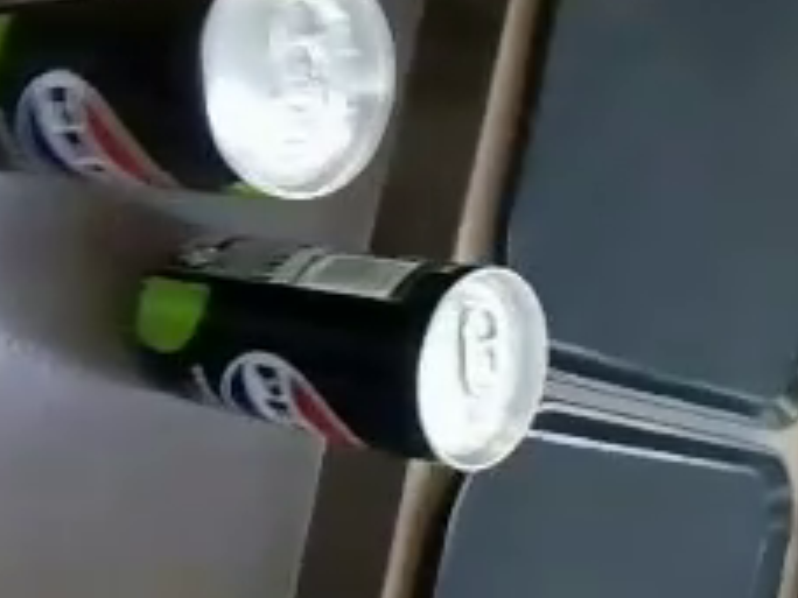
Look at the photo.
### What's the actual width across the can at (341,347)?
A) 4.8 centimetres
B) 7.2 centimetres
A

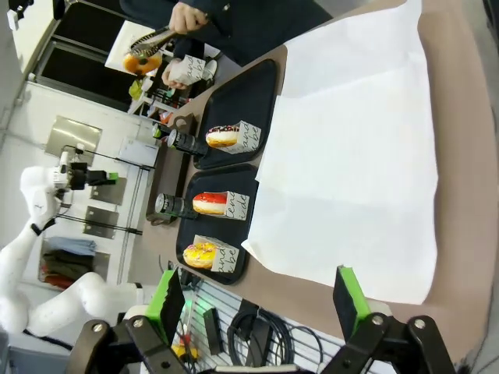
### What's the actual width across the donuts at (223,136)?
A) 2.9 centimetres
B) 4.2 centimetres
B

